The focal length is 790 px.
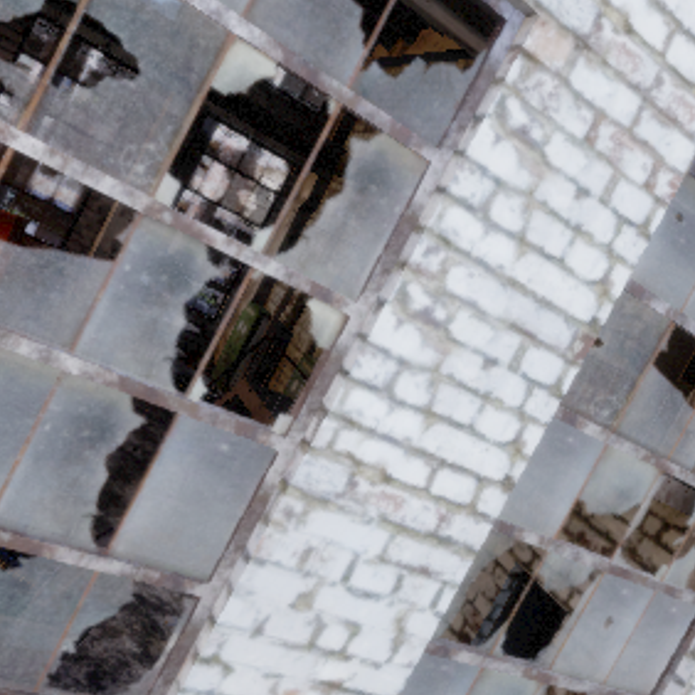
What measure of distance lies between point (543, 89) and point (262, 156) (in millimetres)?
38676

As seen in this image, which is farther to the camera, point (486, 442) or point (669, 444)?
point (669, 444)

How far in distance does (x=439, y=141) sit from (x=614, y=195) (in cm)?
130

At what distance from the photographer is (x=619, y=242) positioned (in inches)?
210

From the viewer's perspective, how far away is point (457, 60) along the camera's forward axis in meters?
18.6

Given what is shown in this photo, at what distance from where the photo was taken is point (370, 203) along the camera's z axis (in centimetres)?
1948

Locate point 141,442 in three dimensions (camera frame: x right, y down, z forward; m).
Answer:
(-3.72, 1.76, 14.90)

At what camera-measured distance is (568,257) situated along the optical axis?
17.1ft

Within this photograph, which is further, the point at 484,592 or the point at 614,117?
the point at 484,592

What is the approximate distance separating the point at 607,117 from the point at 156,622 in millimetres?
7440

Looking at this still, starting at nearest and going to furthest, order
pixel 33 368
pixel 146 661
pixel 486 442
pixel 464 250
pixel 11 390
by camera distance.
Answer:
pixel 464 250, pixel 486 442, pixel 146 661, pixel 11 390, pixel 33 368

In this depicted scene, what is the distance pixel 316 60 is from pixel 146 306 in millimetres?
8583

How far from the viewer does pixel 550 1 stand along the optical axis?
466 centimetres

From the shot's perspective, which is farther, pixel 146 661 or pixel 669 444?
pixel 669 444

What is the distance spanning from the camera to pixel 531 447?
555 cm

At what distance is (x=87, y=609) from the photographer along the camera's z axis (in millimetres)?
7631

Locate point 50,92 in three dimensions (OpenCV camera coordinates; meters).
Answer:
(-7.65, -6.65, 21.39)

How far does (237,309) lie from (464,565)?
60.9 feet

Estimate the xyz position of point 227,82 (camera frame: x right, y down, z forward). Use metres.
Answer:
(-3.01, -6.86, 20.84)

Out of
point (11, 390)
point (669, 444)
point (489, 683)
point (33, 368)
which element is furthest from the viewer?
point (33, 368)

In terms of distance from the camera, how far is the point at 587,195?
513 cm

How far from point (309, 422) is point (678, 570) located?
4.98m

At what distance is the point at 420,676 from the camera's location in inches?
438
